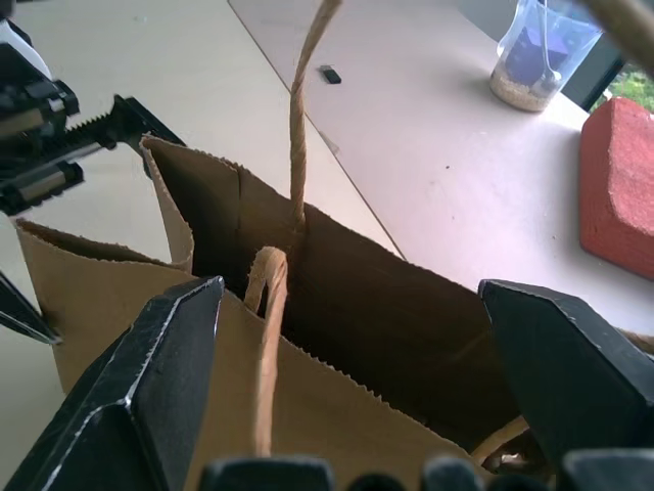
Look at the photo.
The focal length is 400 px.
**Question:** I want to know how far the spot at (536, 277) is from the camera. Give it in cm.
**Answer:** 31.8 cm.

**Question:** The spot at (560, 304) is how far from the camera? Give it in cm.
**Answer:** 7.6 cm.

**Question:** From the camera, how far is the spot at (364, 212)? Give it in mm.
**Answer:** 327 mm.

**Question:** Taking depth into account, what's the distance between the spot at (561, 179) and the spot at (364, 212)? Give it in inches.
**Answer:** 9.1 in.

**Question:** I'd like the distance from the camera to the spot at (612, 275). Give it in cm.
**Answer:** 33.3 cm.

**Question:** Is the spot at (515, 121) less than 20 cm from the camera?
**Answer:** No.

